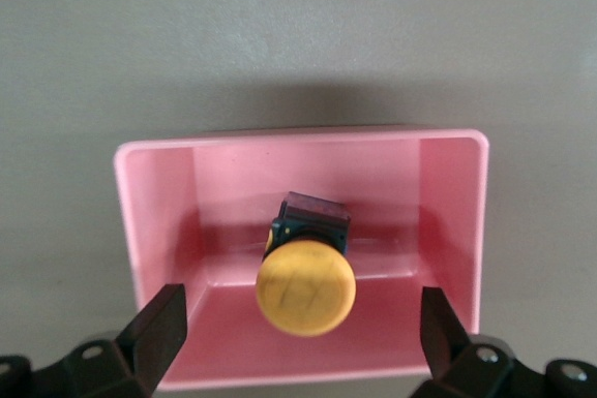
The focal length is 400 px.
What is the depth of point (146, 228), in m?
0.16
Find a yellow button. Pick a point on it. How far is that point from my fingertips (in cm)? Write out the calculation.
Where the fingertips would meet: at (307, 297), depth ≈ 16.4 cm
Yellow button: at (306, 283), depth ≈ 15.2 cm
Forward = object depth − fingertip depth = 15.2 − 16.4 = -1.2 cm
Right of the fingertips ≈ 0.1 cm
Down from the fingertips ≈ -0.9 cm
Distance = √(forward² + right² + down²) = √((-1.2)² + 0.1² + (-0.9)²) = 1.5 cm
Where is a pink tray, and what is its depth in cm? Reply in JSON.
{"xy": [201, 199], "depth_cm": 22.7}
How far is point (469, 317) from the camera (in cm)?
18.6
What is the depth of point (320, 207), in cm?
21.1
